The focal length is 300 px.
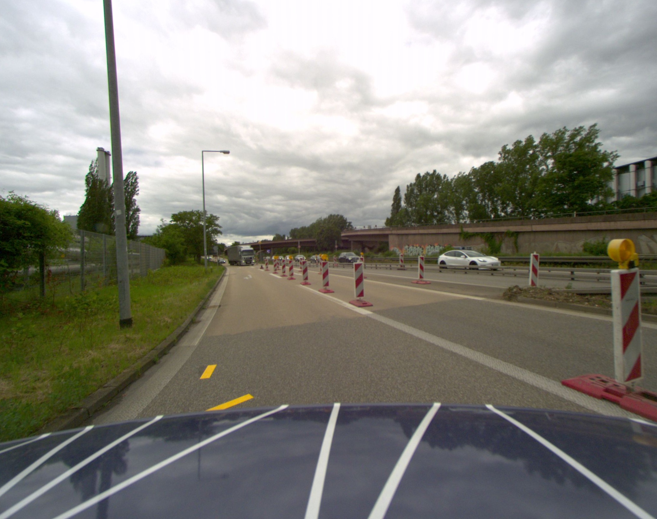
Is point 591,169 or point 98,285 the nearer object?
point 98,285

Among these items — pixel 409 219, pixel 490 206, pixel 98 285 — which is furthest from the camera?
pixel 409 219

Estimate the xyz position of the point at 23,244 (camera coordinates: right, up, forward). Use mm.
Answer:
(-7643, 374, 7707)

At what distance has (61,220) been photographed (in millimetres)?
9227

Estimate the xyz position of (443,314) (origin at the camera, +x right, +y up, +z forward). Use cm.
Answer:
(321, -154, 815)

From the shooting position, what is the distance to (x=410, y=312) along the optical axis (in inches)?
342

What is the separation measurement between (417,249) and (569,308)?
4505cm

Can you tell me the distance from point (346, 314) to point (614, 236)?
91.2 feet

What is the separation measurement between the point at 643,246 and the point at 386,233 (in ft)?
132

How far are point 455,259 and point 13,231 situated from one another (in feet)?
67.9

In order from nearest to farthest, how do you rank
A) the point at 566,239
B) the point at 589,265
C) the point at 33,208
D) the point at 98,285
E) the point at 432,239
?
1. the point at 33,208
2. the point at 98,285
3. the point at 589,265
4. the point at 566,239
5. the point at 432,239

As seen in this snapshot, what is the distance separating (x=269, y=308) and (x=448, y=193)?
6323cm

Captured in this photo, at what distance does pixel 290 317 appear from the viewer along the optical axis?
8121 mm

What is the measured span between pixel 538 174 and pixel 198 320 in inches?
2026

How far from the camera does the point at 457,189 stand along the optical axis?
63077 mm

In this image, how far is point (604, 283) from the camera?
41.4 feet

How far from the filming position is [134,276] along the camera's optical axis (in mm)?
18612

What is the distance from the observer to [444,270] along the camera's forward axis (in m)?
19.0

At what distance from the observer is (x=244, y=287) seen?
16.5 metres

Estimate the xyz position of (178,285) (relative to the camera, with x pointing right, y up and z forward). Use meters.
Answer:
(-9.05, -1.58, 18.34)

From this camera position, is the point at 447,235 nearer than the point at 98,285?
No

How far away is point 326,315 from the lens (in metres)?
8.97
